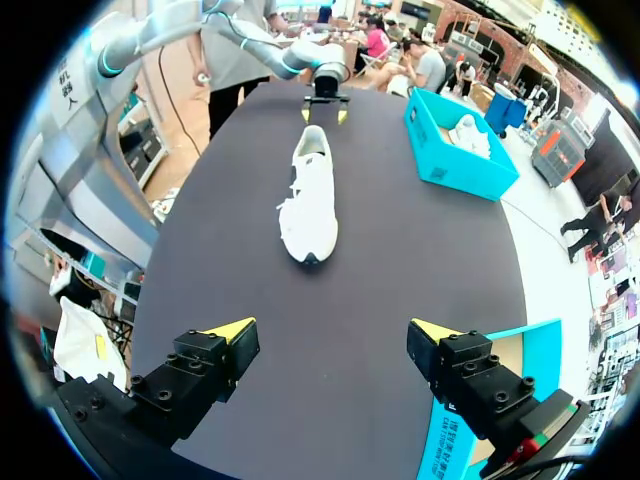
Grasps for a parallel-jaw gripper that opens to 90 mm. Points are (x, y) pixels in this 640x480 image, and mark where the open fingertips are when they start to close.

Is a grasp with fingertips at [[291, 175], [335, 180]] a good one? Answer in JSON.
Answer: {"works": true}

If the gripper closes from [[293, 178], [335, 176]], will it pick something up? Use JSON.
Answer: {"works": true}

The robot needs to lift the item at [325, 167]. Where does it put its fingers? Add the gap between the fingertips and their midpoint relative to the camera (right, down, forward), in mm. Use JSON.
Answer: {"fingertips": [[288, 190], [336, 188]], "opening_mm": 90, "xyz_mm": [-41, -107, 386]}

